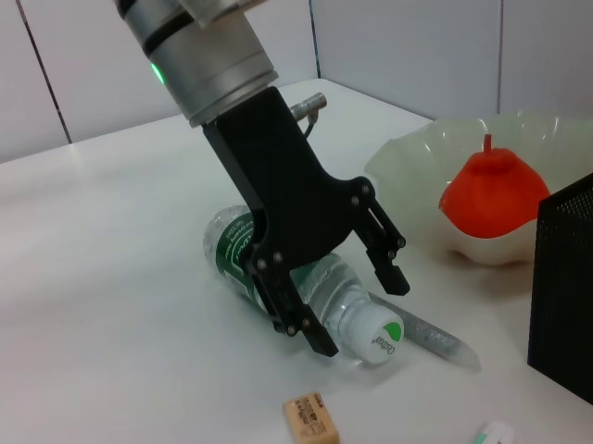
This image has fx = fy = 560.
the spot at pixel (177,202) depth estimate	59 cm.
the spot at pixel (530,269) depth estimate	41 cm.
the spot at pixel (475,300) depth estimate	39 cm.
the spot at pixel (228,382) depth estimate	35 cm.
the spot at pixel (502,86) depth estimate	57 cm.
